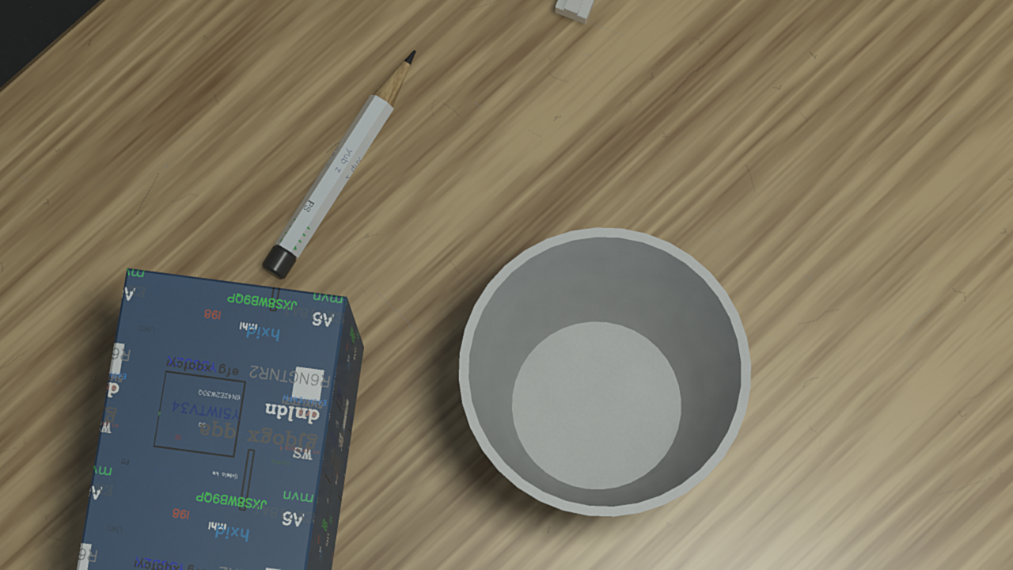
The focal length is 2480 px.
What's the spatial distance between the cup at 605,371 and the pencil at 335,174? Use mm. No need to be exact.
115 millimetres.
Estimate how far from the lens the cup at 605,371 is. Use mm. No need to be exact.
844 millimetres.
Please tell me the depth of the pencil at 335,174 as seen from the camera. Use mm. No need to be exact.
852 millimetres.
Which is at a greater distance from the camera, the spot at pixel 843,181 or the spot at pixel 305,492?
The spot at pixel 843,181.
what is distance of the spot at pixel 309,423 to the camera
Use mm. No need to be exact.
750 millimetres.
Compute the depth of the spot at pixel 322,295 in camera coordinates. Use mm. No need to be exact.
758 millimetres.
